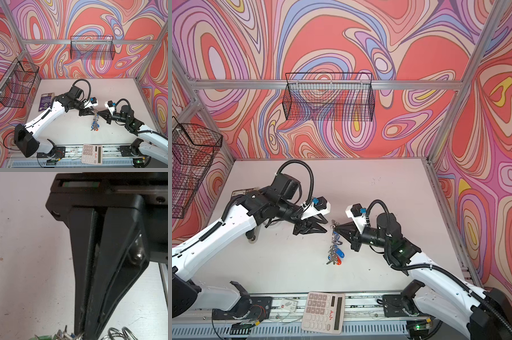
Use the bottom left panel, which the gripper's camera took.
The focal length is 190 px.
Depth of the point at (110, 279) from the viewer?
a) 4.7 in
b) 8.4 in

a

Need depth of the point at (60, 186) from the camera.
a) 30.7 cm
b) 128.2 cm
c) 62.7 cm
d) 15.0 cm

d

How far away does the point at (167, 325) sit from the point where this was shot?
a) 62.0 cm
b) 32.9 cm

b

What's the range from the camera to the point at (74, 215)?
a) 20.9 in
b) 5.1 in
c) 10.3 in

b

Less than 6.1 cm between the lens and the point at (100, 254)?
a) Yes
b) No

b

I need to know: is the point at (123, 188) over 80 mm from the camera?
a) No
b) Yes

b

